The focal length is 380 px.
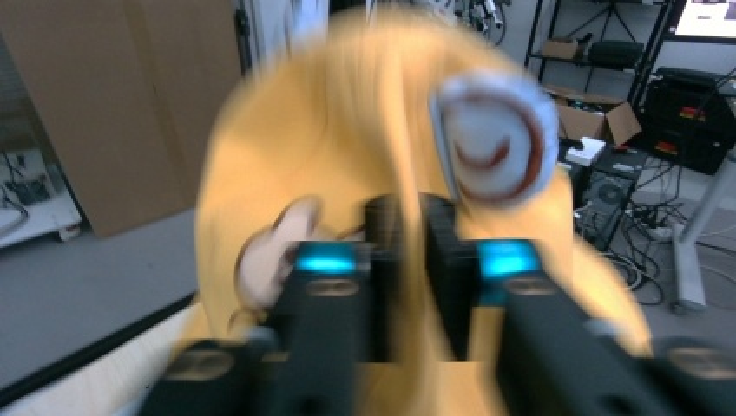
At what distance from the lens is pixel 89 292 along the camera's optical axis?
5.069ft

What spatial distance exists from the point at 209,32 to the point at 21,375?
1.436m

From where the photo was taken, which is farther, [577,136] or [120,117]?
[577,136]

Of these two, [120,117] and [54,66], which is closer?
[54,66]

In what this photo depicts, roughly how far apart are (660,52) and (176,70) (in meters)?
2.838

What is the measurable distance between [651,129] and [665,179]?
37.6 centimetres

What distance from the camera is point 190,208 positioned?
6.473 ft

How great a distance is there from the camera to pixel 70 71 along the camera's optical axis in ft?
4.753

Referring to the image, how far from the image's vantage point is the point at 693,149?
2116 millimetres

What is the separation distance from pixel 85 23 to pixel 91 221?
87.7 cm

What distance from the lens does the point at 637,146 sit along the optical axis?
7.832ft

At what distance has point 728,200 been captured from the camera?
6.260 ft

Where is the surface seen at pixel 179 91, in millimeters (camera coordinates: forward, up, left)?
(1667, 519, 834)

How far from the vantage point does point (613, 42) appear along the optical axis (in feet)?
7.968

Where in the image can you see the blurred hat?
(348, 130)

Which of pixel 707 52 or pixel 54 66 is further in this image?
pixel 707 52

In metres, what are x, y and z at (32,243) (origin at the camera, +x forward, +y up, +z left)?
(1.799, -0.173, 1.611)

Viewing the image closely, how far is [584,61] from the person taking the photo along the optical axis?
2.545m
